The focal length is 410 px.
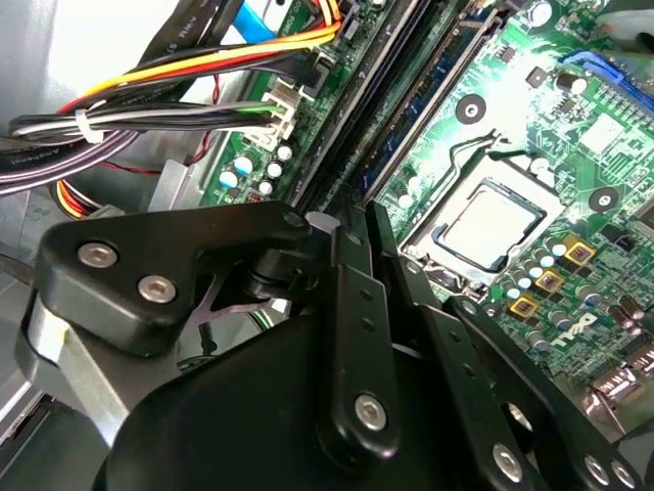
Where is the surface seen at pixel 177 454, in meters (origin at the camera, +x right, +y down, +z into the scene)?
(-0.020, 0.028, 0.053)

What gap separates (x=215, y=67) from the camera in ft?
0.369

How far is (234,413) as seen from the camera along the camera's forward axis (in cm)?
6.2

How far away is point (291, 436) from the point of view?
0.063 metres

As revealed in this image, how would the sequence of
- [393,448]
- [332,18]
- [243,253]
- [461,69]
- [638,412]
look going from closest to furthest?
[393,448] < [243,253] < [332,18] < [461,69] < [638,412]

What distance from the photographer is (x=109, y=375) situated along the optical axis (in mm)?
67

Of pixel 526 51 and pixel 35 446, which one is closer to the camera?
pixel 526 51

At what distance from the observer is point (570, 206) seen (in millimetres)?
180

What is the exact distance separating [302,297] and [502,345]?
0.057 meters

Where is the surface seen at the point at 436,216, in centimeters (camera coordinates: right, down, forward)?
(5.0, -1.2, 18.2)

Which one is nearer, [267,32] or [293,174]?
[267,32]

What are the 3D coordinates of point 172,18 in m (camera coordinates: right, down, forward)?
(-0.039, -0.057, 0.102)

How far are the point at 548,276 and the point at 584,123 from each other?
0.071 meters

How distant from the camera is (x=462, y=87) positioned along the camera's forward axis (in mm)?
158

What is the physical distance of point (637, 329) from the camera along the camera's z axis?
7.98 inches

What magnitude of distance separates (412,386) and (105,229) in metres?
0.070

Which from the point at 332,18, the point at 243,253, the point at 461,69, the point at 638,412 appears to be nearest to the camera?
the point at 243,253

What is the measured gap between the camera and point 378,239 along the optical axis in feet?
0.458

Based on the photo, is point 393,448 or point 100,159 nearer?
point 393,448

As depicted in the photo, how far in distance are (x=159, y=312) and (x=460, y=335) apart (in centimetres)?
6.9

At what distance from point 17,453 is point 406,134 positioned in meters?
0.217

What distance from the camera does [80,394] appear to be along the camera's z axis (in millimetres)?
71

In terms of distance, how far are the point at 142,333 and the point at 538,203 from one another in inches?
6.56
